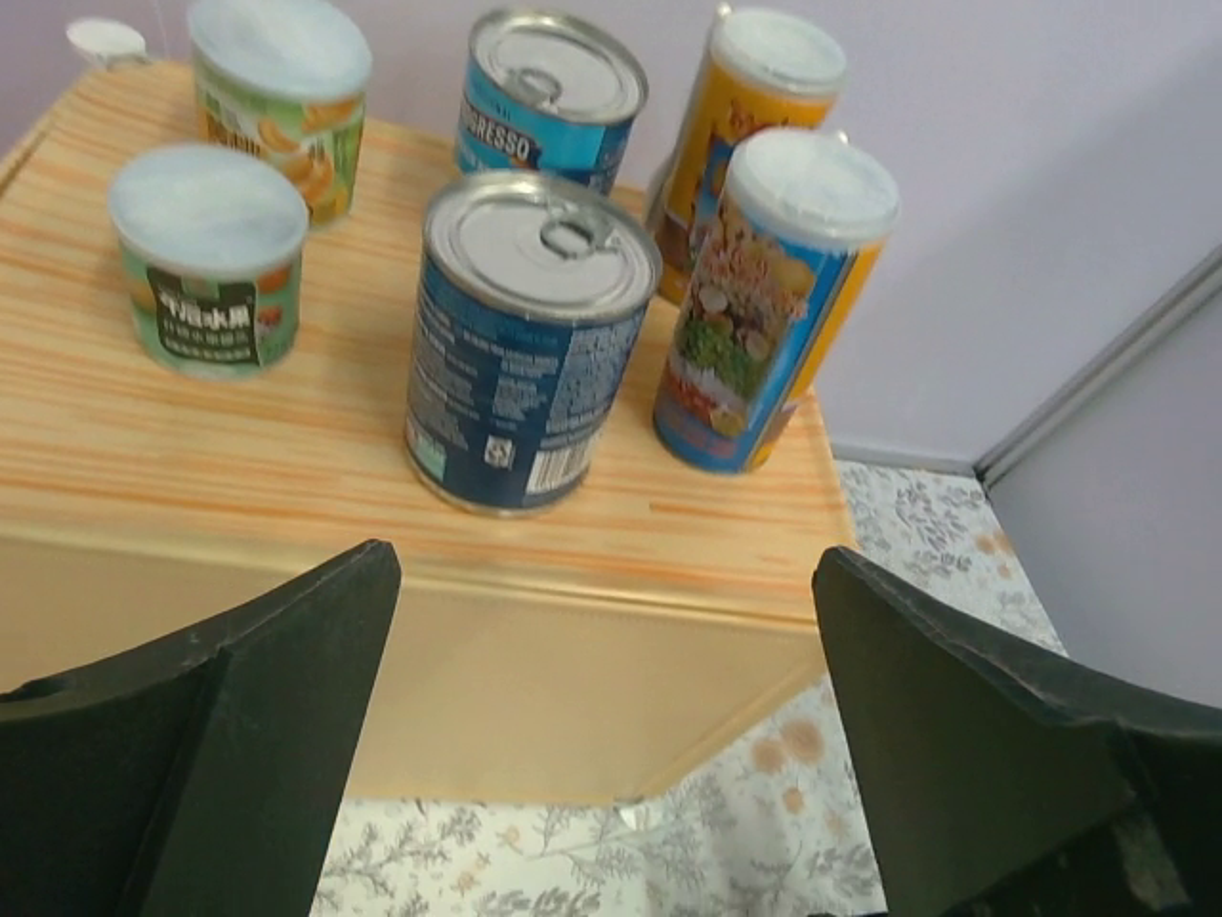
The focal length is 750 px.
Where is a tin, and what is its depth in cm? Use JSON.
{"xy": [541, 272], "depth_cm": 25.0}
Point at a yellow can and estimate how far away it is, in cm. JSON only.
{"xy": [774, 67], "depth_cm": 32.7}
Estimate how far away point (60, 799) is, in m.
0.065
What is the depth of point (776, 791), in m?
0.602
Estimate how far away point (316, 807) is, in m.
0.115
